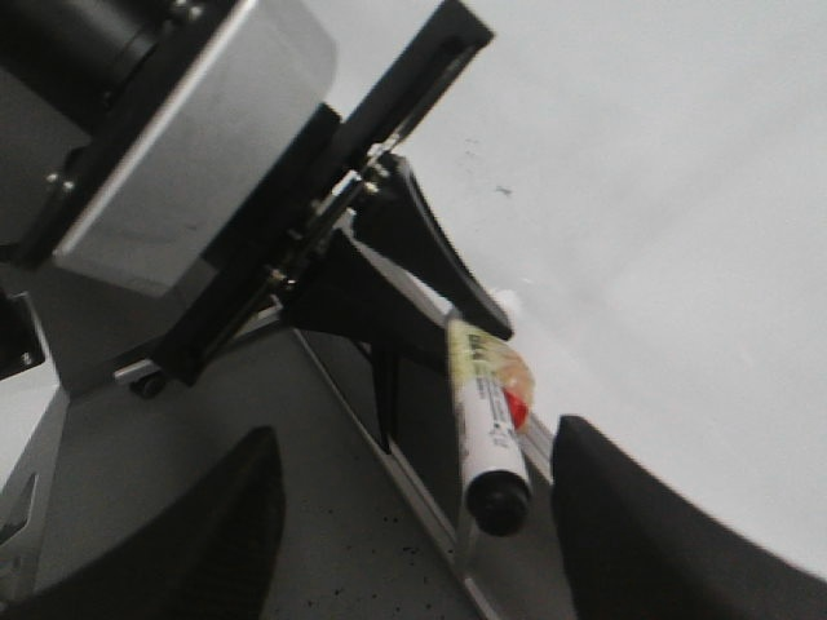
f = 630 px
To line up with the marker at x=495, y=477, the gripper must shift right.
Seen from the hand camera, aiming at the marker calls for a shift down.
To be level with the marker, the gripper must still advance 2 cm.
